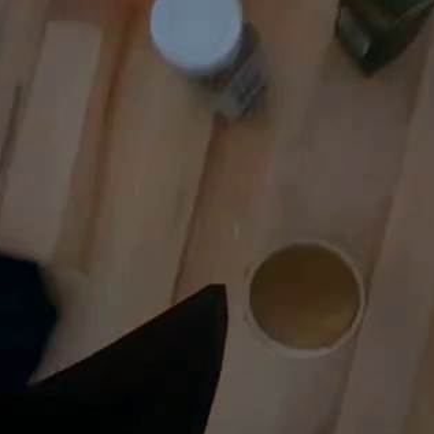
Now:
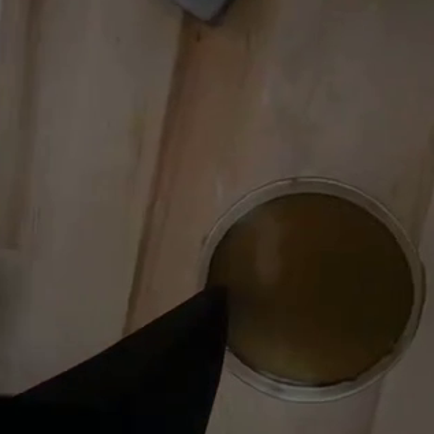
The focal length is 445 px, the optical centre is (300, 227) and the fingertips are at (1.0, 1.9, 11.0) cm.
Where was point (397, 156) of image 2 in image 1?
[357, 216]
